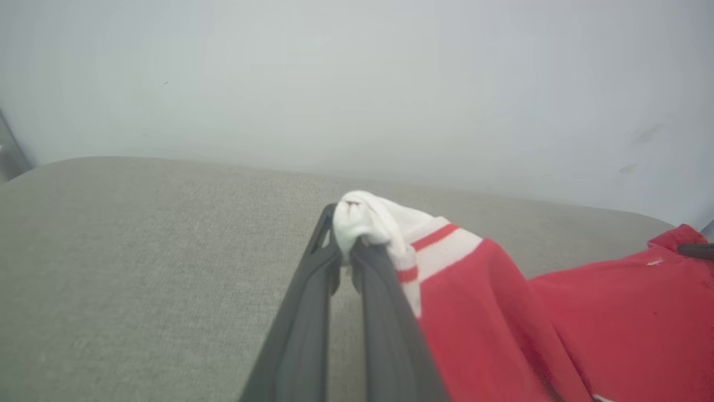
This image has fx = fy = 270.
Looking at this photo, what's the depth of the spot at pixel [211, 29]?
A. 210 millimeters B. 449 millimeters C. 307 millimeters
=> B
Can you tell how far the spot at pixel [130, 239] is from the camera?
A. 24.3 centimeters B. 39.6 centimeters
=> A
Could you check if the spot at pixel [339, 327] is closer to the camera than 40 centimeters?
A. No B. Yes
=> B
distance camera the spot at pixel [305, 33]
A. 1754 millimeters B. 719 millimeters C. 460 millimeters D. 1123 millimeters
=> C
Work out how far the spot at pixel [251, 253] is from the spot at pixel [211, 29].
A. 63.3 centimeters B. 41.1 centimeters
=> B
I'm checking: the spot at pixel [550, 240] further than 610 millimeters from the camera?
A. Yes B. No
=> B
